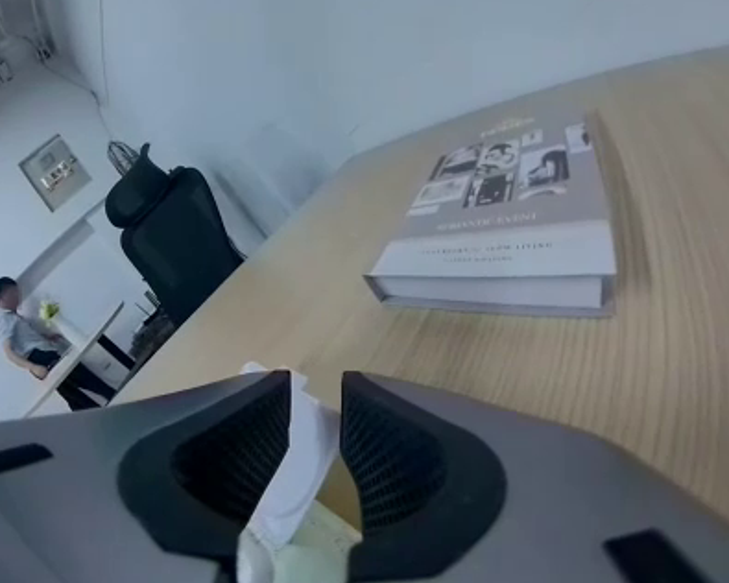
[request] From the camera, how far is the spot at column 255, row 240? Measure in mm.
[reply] 1701 millimetres
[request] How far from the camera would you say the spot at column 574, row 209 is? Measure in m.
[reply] 0.156 metres
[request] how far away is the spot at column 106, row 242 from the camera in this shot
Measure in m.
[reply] 1.860 metres
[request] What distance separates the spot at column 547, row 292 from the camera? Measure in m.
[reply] 0.155 metres
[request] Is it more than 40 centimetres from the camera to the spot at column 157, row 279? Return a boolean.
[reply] True
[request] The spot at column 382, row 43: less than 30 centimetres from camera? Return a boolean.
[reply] False
